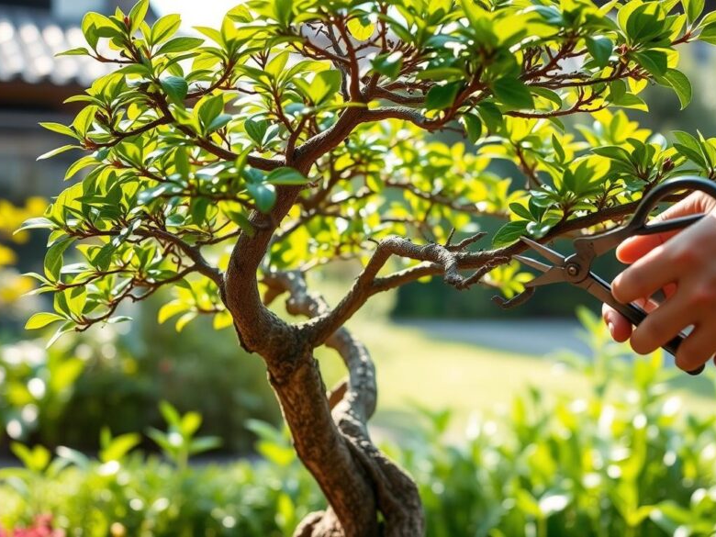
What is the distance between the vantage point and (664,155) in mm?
1111

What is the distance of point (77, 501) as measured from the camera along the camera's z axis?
8.15 ft

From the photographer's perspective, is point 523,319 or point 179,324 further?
point 523,319

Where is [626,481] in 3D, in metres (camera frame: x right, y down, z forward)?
(0.60, 0.48, 2.19)

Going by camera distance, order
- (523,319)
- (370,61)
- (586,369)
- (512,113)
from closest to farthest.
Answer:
1. (370,61)
2. (512,113)
3. (586,369)
4. (523,319)

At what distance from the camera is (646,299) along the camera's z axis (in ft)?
3.14

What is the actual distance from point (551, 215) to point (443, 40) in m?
0.29

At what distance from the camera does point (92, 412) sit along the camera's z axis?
5.06 metres

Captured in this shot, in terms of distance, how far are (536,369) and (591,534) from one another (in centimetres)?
608

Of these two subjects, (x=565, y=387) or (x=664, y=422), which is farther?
(x=565, y=387)

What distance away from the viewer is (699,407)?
6573mm

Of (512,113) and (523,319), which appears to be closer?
(512,113)

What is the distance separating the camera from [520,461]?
8.21ft

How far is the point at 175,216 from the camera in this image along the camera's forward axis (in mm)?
1164

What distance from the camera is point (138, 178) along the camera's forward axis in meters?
1.09

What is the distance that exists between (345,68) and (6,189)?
694 centimetres

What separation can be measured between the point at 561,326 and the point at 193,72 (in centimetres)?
1119

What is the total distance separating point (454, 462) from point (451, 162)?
45.9 inches

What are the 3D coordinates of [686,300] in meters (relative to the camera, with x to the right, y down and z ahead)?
(0.27, 0.03, 0.82)

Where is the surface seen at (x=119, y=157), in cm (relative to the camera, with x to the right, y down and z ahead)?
(-26, -12, 109)

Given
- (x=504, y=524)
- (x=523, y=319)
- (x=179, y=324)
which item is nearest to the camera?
(x=179, y=324)

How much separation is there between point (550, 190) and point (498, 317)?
11.5m

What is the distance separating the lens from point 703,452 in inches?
100
